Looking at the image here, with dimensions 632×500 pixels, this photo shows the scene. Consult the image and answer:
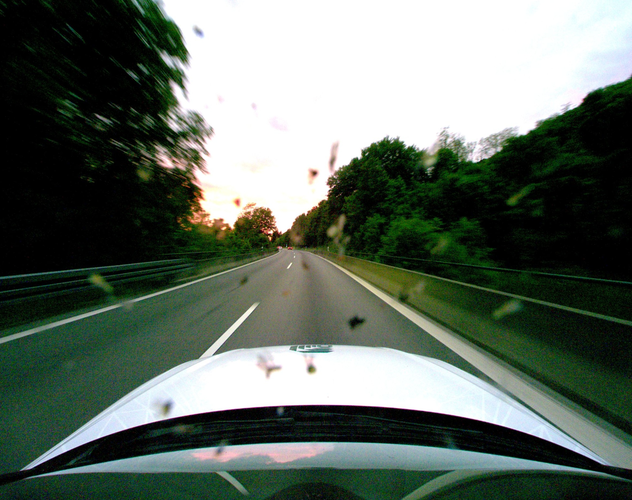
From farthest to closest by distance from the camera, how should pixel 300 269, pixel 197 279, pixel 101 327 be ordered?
pixel 300 269 → pixel 197 279 → pixel 101 327

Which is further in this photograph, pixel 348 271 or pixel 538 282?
pixel 538 282

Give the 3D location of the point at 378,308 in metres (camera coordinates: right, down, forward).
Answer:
(1.52, 1.43, 6.55)

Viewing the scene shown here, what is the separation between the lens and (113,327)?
5.09 meters

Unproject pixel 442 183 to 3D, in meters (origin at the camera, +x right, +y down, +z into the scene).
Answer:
(21.06, -11.04, 44.57)

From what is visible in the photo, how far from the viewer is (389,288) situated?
8.74 meters

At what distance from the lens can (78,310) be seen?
21.1 ft

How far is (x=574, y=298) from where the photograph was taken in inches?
1018

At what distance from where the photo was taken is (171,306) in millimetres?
6845

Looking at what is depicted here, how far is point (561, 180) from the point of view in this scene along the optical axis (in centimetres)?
3766

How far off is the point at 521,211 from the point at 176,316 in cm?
4725

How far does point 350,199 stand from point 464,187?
18.0 meters

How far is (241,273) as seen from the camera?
15.0 m

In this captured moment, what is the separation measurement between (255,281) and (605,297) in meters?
32.8

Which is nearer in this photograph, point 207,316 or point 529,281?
point 207,316

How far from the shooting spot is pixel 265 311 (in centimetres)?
637

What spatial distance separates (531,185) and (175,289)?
48.9 metres

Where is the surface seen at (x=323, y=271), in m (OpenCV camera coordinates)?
(0.41, 1.27, 16.08)

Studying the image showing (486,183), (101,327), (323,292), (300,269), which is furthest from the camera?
(486,183)

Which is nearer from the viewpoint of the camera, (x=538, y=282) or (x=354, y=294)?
(x=354, y=294)

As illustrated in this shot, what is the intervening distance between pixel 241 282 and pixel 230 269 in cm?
672

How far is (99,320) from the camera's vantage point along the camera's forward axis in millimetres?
5549

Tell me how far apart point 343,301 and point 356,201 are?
139ft
